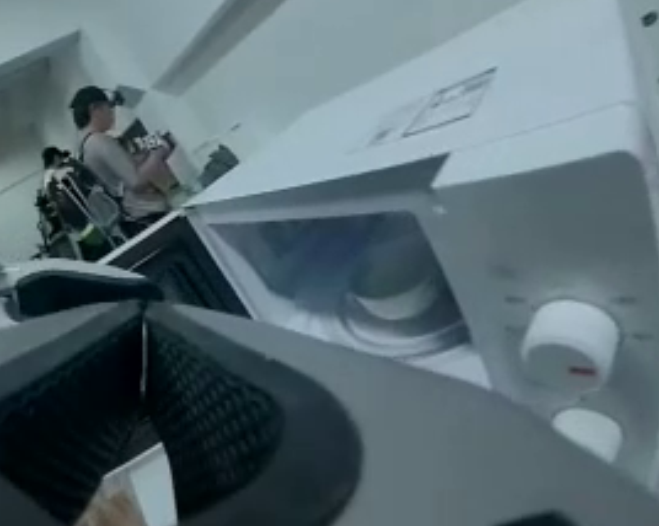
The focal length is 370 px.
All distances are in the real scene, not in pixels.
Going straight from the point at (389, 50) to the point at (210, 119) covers 135.4 cm.
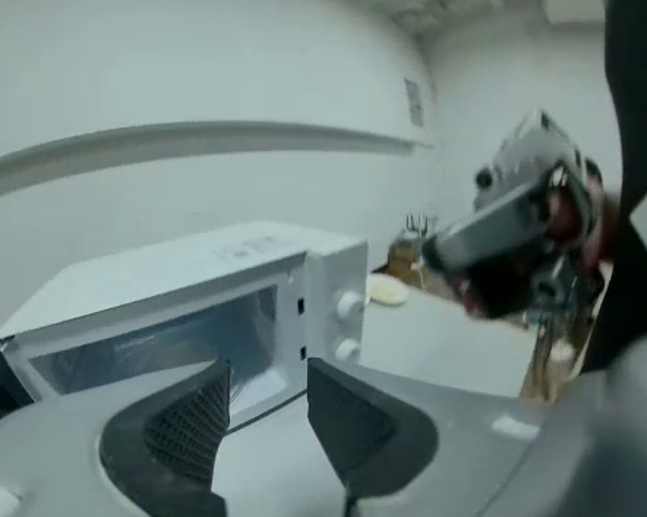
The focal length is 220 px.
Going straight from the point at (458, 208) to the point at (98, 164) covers 393.5 cm.
